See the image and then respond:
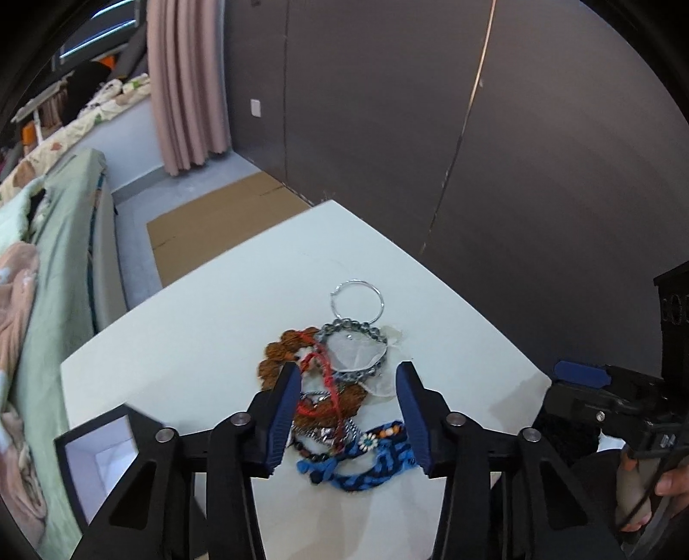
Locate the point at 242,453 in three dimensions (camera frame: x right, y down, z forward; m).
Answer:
(-0.030, 0.044, 0.063)

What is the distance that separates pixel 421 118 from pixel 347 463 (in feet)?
2.169

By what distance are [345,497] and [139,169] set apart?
1763 millimetres

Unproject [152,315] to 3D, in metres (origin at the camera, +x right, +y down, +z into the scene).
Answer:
(-0.208, 0.017, 0.228)

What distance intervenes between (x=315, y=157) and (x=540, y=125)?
29.98 inches

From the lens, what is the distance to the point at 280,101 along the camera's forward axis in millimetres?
822

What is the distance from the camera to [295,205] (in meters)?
1.067

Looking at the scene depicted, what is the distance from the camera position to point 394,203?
0.721 metres

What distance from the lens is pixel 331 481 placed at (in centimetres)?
15.9

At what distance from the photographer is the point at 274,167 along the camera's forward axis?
112.7cm

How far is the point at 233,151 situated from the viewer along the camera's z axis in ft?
4.592

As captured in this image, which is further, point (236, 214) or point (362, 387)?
point (236, 214)

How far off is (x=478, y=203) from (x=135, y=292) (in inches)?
43.88

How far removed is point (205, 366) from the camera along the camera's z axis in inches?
8.16

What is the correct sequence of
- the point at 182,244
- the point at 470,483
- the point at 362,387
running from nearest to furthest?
the point at 470,483, the point at 362,387, the point at 182,244

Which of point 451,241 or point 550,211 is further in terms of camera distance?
point 451,241

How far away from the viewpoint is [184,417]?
17.7 centimetres

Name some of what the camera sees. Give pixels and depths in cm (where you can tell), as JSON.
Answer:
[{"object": "silver ring", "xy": [356, 300]}, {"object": "black box", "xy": [97, 464]}, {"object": "blue braid", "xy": [366, 464], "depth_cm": 17.3}]
